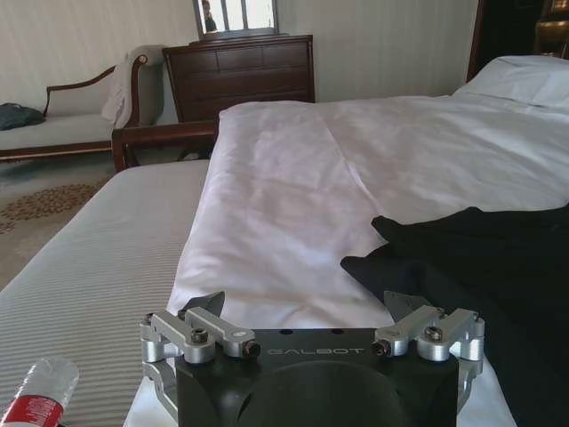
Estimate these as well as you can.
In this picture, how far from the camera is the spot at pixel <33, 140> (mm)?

That's 2658 mm.

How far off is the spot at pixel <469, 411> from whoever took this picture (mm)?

271 mm or so.

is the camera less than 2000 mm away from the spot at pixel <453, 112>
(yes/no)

yes

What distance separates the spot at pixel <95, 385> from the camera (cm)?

Close to 51.4 cm.

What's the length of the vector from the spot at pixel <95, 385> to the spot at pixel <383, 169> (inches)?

Roughly 24.9 in in a straight line.

